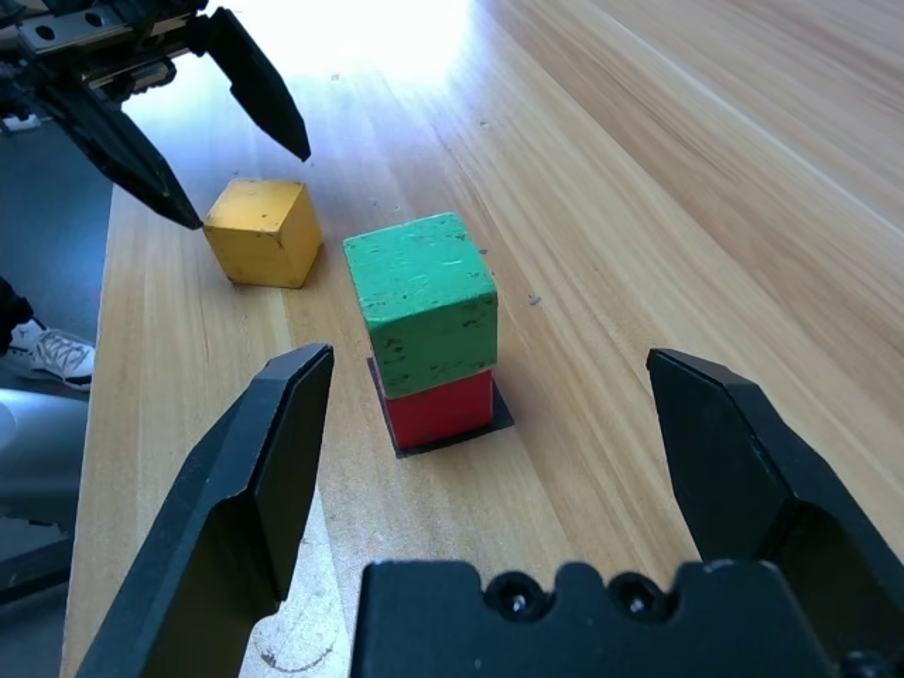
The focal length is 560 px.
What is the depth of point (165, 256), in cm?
30.7
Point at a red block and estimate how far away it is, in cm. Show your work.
Position in the image: (431, 415)
Edges: (387, 414), (492, 404)
Apparent size = sqrt((492 - 387)^2 + (414 - 404)^2) = 105 px
Physical size ≈ 4.1 cm
Depth = focal length * physical size / apparent size = 560 * 4.1 / 105 = 21.9 cm
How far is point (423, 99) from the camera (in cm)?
39.8
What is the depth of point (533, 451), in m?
0.218
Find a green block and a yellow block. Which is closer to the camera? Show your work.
Green block: pixel (421, 278), depth ≈ 17.3 cm
Yellow block: pixel (262, 229), depth ≈ 25.6 cm
Compare the depths: 17.3 < 25.6
Closer: green block
